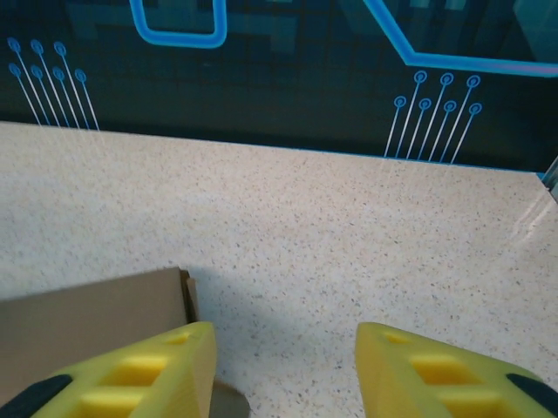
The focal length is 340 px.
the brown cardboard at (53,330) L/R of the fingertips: left
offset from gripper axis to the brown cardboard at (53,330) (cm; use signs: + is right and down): -18, 12
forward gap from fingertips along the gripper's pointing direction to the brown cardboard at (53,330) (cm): 12
